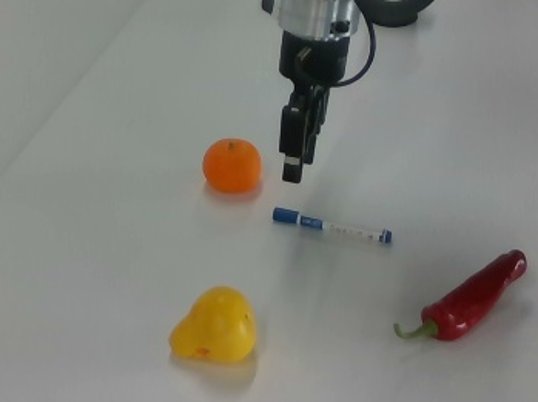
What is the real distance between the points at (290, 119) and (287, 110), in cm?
1.1
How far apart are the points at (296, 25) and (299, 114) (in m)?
0.096
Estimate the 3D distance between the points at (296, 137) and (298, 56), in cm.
8.9
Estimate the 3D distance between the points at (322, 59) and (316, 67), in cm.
1.1
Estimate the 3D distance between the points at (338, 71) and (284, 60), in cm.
6.0
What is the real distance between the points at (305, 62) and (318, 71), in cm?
1.7
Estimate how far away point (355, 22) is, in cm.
101.3
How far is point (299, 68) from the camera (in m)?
1.032
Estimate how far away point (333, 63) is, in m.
1.027
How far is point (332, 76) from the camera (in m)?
1.033
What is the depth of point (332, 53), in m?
1.020
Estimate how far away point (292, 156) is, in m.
1.071
